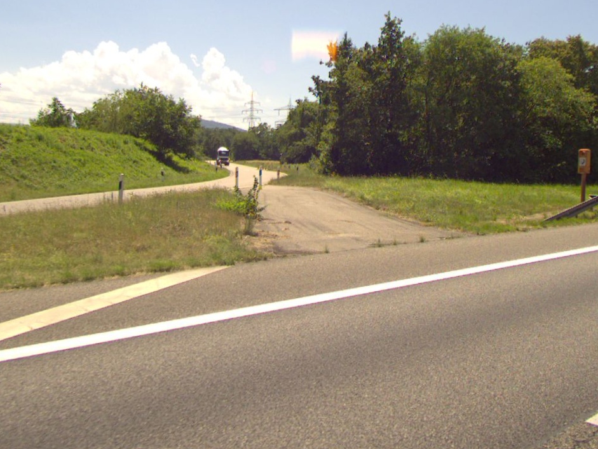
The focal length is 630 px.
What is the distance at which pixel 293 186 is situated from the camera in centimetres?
3029

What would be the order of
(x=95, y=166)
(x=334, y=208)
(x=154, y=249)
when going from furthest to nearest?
(x=95, y=166), (x=334, y=208), (x=154, y=249)

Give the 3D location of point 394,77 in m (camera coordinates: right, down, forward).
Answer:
(6.34, -9.34, 41.54)

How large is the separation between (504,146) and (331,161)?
11.7 m

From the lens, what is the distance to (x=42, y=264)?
10.3m

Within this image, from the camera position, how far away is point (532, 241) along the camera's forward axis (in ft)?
44.2

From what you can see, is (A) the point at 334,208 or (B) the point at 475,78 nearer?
(A) the point at 334,208

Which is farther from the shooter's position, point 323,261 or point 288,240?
point 288,240

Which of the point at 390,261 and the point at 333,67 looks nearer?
the point at 390,261

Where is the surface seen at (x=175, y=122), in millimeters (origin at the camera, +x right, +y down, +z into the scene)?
(-11249, -8927, 56520)

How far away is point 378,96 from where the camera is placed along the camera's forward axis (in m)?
43.4

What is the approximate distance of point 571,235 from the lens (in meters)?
14.9

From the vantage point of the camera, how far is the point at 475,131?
40.6 meters

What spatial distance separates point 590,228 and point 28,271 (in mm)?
13799

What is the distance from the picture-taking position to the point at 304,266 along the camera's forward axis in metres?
9.78

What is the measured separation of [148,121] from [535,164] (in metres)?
32.6

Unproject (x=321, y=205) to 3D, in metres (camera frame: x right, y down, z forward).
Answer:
(0.74, -0.62, 21.06)

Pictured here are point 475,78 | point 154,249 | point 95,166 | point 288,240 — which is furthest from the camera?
point 475,78

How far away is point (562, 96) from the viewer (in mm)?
40267

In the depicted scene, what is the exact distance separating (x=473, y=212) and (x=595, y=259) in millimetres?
8160

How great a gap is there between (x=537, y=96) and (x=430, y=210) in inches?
1046

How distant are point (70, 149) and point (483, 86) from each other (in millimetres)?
27055

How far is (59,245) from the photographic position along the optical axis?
1176 cm
